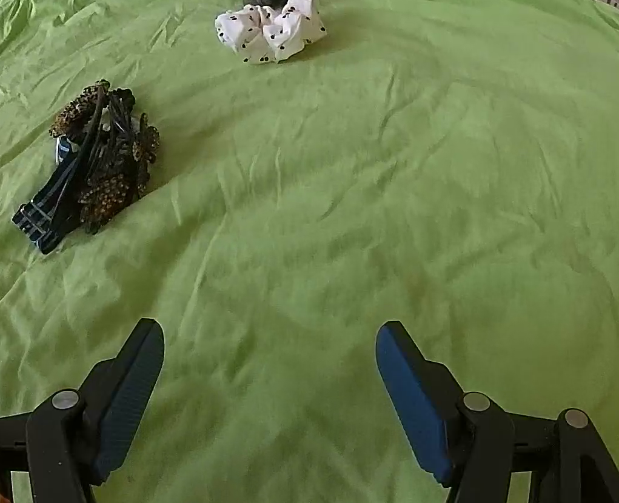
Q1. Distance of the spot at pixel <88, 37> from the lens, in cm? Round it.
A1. Looks like 34 cm.

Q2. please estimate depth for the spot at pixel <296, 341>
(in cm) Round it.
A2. Its depth is about 15 cm.

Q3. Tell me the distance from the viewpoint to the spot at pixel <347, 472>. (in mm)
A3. 119 mm, roughly.

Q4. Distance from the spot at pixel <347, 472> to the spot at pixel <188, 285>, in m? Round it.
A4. Just about 0.11 m.

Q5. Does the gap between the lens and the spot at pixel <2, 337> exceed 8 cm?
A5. Yep

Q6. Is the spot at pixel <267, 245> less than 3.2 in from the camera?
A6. Nope

